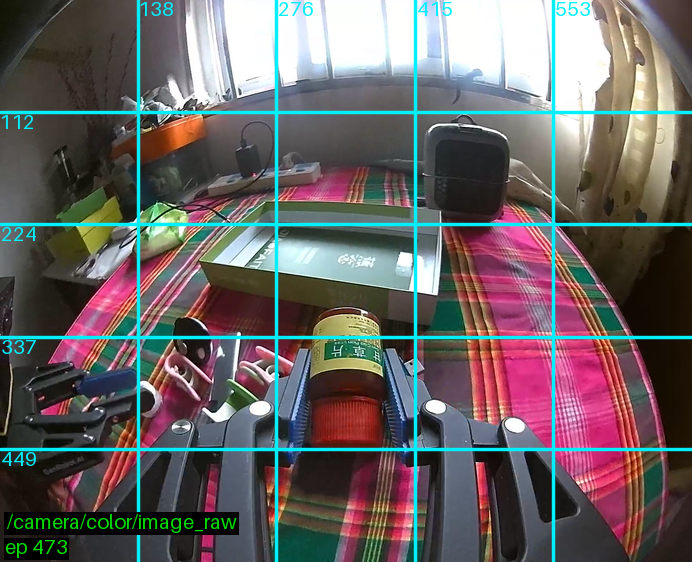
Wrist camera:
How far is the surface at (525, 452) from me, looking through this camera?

Its depth is about 2.0 inches.

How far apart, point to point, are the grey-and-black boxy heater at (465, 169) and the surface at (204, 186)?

Roughly 25.4 inches.

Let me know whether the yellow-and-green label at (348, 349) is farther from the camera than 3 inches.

yes

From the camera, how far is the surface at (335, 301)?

I'd say 9.0 inches.

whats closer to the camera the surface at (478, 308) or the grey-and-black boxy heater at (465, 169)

Closer: the surface at (478, 308)

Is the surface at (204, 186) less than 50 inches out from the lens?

yes

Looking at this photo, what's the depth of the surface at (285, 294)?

Depth: 9.5 inches.

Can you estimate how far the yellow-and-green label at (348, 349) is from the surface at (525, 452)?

About 2.8 inches apart.

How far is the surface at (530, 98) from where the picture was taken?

Roughly 15.4 inches from the viewpoint.

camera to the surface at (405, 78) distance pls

Approximately 17.9 inches.

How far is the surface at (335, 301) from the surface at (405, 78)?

That's roughly 22.1 inches.

